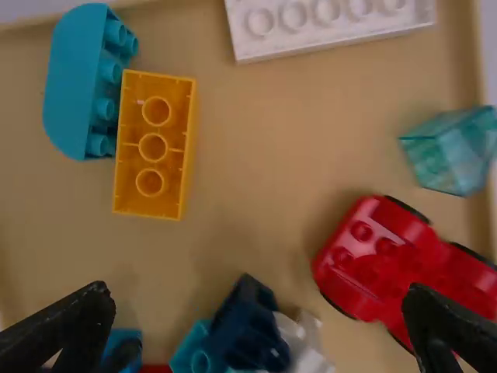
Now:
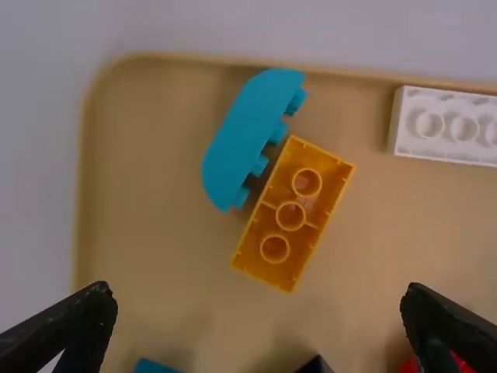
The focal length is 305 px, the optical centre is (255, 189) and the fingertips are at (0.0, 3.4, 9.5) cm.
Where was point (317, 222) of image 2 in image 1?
[180, 145]
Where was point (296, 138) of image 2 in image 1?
[129, 71]
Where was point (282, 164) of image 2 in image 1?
[126, 100]
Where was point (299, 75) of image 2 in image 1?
[102, 7]
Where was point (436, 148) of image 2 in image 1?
[277, 41]
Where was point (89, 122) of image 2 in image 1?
out of view
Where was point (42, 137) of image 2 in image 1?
out of view
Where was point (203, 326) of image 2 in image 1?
[129, 280]
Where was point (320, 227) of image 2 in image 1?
[183, 149]
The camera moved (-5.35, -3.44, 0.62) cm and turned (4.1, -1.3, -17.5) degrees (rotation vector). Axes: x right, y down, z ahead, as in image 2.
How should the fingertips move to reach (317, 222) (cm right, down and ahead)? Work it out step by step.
In image 1: (180, 145)
Lens distortion: small
Without the rotation = (180, 145) rotated by (-4.1, 1.3, 17.5) degrees = (201, 148)
Shift in x = 201 - 317 = -116 px
Pixels from centre = 201 - 255 = -54 px
Depth = (focal length × move right - pixels from centre × move ahead) / shift = (305 × (-5.35) - (-54) × 0.62) / (-116) = (-1631.75 - (-33.48)) / (-116) = -1598.27 / (-116) = 13.8 cm
Right of the camera = (x - centre x) × depth / focal length = (317 - 255) × 13.8 / 305 = 2.8 cm
Down from the camera = (y - centre y) × depth / focal length = (222 - 189) × 13.8 / 305 = 1.5 cm
Offset = (right, down, depth) - fingertips = (2.8, 1.5, 13.8) - (0.0, 3.4, 9.5) = (2.8, -1.9, 4.3) cm
Is that point where the fingertips would close? no
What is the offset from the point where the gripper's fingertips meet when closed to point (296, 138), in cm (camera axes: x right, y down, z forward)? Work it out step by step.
In image 1: (129, 71)
Lens distortion: small
Without the rotation = (129, 71) rotated by (-4.1, 1.3, 17.5) degrees = (177, 66)
Shift in x = 177 - 296 = -119 px
Pixels from centre = 177 - 255 = -78 px
Depth = (focal length × move right - pixels from centre × move ahead) / shift = (305 × (-5.35) - (-78) × 0.62) / (-119) = (-1631.75 - (-48.36)) / (-119) = -1583.39 / (-119) = 13.3 cm
Right of the camera = (x - centre x) × depth / focal length = (296 - 255) × 13.3 / 305 = 1.8 cm
Down from the camera = (y - centre y) × depth / focal length = (138 - 189) × 13.3 / 305 = -2.2 cm
Offset = (right, down, depth) - fingertips = (1.8, -2.2, 13.3) - (0.0, 3.4, 9.5) = (1.8, -5.6, 3.8) cm
Is that point where the fingertips would close? no
